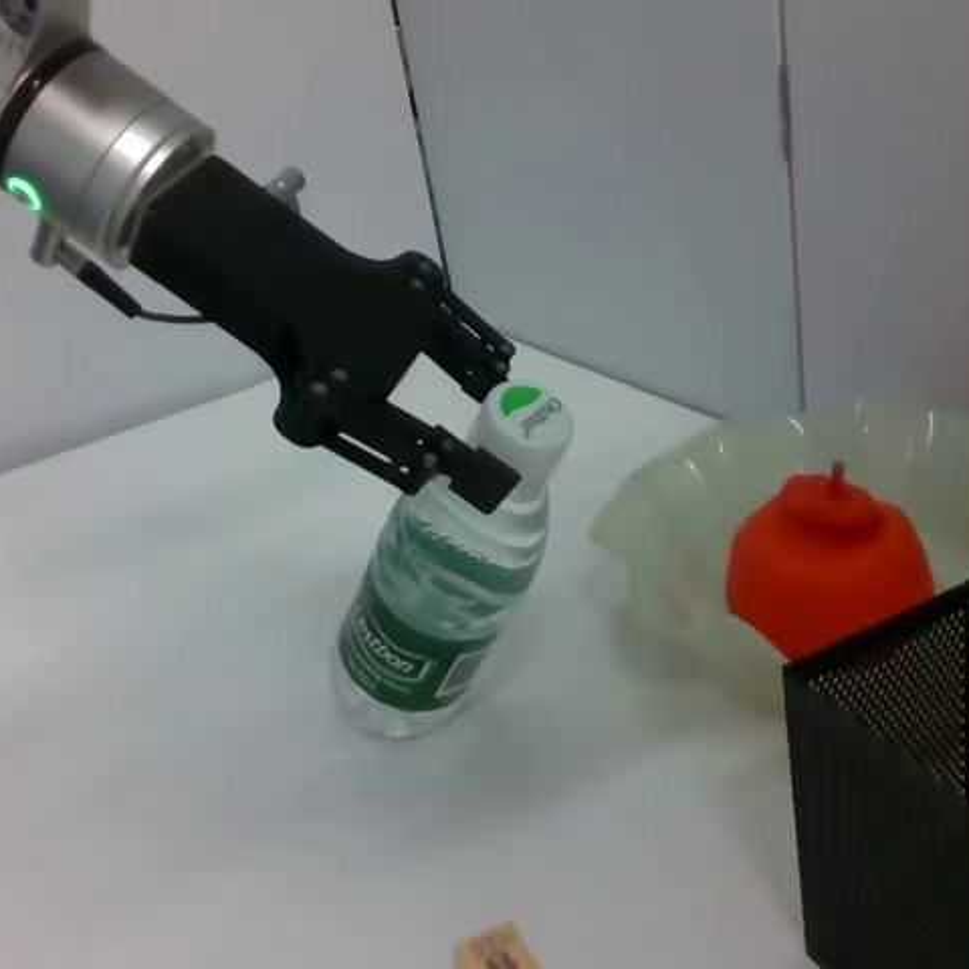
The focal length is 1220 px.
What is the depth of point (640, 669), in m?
0.54
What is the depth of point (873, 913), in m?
0.34
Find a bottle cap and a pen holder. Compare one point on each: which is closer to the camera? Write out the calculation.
Bottle cap: at (523, 424), depth ≈ 42.4 cm
Pen holder: at (957, 735), depth ≈ 38.4 cm
Compare the depths: 38.4 < 42.4
Closer to the camera: pen holder
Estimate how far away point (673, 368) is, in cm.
77.9
